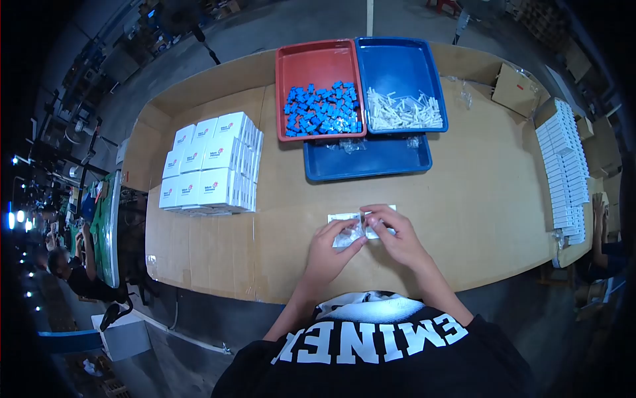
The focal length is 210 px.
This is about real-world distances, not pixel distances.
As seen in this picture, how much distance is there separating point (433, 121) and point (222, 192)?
582 mm

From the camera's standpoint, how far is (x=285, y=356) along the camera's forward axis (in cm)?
24.0

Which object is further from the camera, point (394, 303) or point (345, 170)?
point (345, 170)

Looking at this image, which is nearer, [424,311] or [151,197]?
[424,311]

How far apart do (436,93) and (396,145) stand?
8.27 inches

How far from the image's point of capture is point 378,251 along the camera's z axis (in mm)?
512

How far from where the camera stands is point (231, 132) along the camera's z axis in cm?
47.4

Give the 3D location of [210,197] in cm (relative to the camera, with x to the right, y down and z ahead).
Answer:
(-26.6, -1.7, 43.1)

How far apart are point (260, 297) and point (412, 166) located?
0.577 meters

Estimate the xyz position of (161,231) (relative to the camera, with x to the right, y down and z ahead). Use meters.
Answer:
(-0.643, 0.105, 0.619)

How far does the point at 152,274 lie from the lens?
0.591 meters

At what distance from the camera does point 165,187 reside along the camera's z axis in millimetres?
455

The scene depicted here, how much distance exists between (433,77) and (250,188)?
0.638 metres

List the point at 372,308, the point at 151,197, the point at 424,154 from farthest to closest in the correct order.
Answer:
the point at 151,197
the point at 424,154
the point at 372,308

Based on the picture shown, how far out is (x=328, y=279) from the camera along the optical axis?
391mm

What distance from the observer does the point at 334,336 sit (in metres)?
0.271

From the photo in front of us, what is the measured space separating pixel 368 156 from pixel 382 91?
0.201 m

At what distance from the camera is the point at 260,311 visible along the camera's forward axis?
4.474ft

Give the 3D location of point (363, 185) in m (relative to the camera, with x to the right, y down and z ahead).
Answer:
(0.110, -0.051, 0.555)

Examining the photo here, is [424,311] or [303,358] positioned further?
[424,311]

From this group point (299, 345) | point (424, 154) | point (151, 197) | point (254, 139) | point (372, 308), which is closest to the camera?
point (299, 345)

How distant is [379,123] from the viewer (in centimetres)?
50.4

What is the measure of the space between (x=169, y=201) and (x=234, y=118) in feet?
0.954
